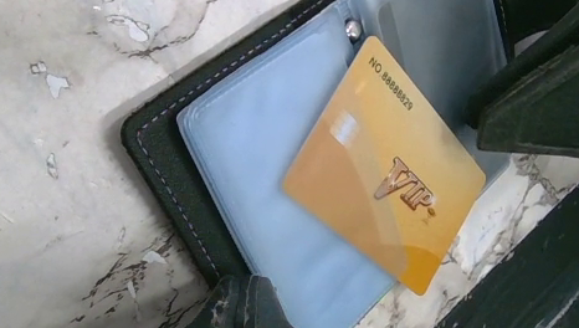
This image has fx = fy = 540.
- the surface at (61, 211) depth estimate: 123 millimeters
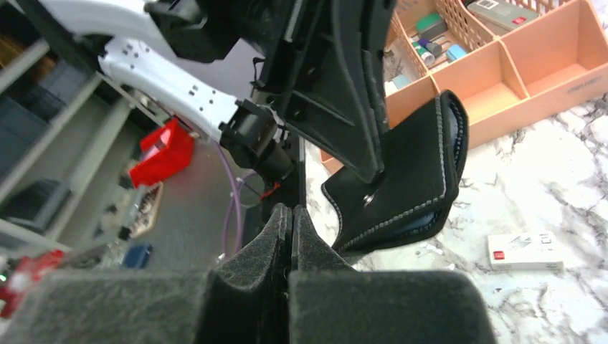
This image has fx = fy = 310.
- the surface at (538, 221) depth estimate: 305 millimeters
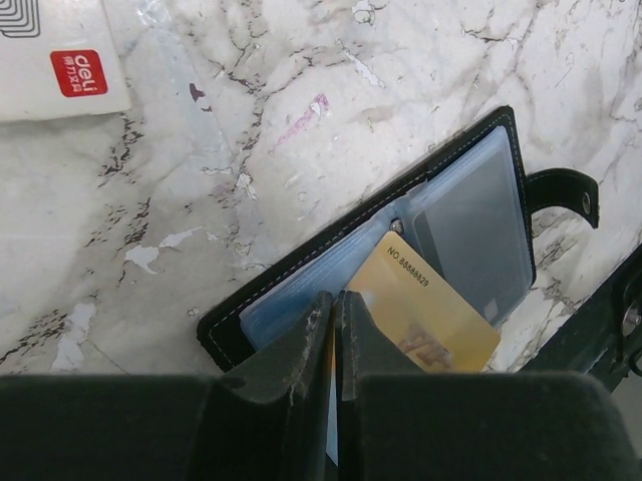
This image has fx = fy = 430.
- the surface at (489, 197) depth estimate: 188 millimeters
